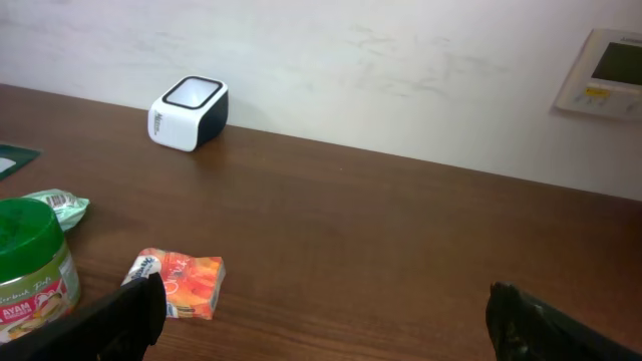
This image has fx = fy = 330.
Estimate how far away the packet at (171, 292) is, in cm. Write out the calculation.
Actual span ≈ 5.4 cm
Opposite edges: (168, 316), (177, 253)
Span in the image = √((177 − 168)² + (316 − 253)²) = 64 px
Distance = focal length × actual span ÷ span in the image = 330 × 5.4 ÷ 64 = 27.8 cm
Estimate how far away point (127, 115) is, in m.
0.61
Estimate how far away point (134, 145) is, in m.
0.51
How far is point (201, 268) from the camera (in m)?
0.28
